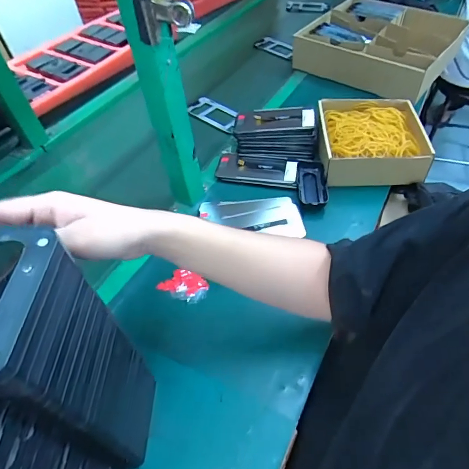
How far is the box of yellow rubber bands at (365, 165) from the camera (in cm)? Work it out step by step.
Opposite edges: (318, 148), (433, 149)
True size ≈ 22.7 cm
Size in the image = sqrt((433 - 318)^2 + (149 - 148)^2) = 115 px
Focal length ≈ 370 px
Depth = focal length * true size / size in the image = 370 * 22.7 / 115 = 73.0 cm
